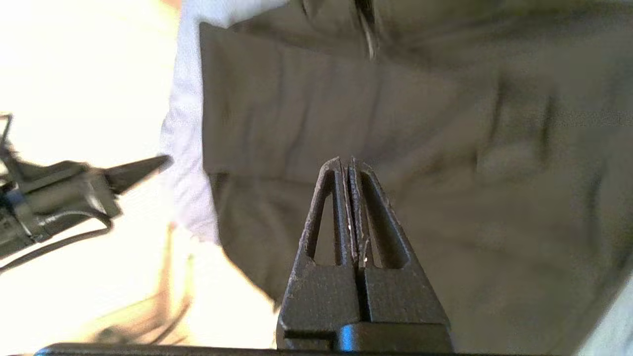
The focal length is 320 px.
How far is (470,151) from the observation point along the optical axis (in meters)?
0.328

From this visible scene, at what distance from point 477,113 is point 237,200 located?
37.4cm

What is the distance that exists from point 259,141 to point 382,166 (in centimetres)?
20.9

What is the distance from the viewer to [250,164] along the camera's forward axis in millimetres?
506

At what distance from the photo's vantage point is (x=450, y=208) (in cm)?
35.2

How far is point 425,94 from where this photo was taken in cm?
36.0

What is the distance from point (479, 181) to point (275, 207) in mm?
283

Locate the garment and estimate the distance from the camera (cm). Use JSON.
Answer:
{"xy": [421, 148], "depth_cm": 35.3}

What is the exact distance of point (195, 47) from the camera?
1.963 feet

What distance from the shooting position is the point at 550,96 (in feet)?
0.986

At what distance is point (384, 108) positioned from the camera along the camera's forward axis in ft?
1.270

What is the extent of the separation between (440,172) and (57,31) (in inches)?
43.79

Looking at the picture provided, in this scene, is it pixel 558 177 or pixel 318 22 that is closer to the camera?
pixel 558 177

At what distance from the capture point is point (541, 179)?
31.1 cm

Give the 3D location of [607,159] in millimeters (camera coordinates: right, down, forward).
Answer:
(258, -17, 282)

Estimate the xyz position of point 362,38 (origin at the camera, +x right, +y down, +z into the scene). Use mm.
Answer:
(54, -173, 393)

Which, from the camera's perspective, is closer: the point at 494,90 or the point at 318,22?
the point at 494,90

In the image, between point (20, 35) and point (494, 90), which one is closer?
point (494, 90)
